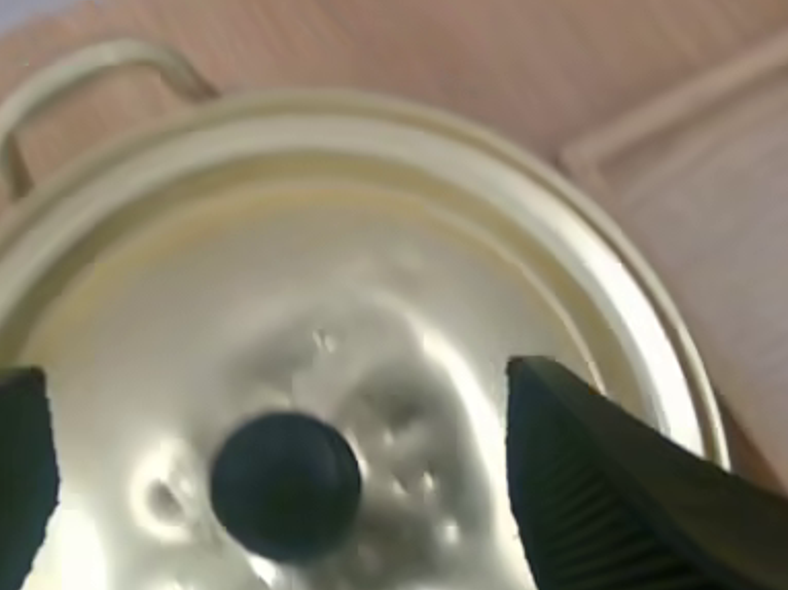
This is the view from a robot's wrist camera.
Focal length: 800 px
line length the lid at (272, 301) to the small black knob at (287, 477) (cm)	4.8
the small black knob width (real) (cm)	2.7
